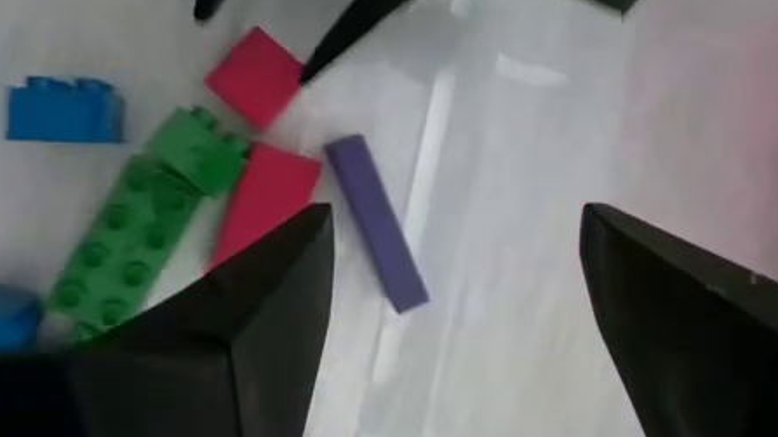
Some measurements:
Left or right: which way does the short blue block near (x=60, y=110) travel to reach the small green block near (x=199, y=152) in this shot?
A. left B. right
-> B
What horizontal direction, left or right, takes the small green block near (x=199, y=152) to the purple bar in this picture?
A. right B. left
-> A
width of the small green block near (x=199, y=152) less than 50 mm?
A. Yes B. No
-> A
